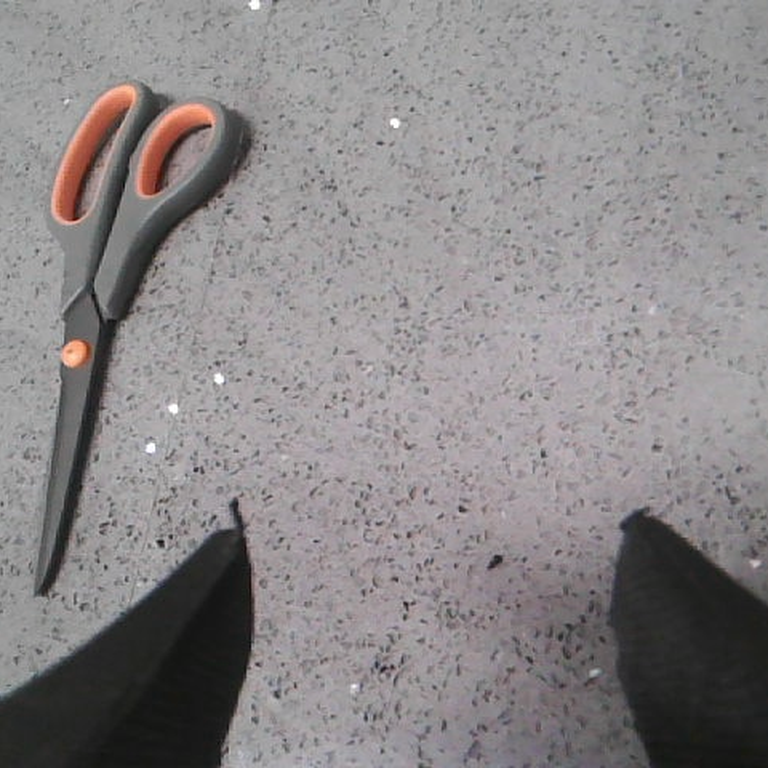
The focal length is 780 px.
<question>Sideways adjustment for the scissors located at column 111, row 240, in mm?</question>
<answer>Left 120 mm</answer>
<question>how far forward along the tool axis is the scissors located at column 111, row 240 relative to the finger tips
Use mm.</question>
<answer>Around 195 mm</answer>
